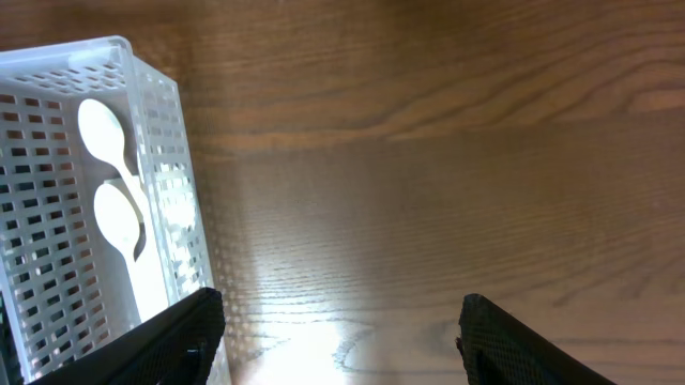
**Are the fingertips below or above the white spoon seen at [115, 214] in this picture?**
below

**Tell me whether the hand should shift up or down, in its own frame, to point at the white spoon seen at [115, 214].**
down

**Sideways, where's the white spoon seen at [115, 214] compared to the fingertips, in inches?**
8.1 left

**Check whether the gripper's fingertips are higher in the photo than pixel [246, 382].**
yes

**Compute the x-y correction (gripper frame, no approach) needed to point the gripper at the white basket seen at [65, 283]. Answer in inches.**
9.2 left, then 4.8 down

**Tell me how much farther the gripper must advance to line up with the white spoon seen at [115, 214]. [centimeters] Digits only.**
20.3

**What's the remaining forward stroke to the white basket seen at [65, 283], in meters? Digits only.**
0.159

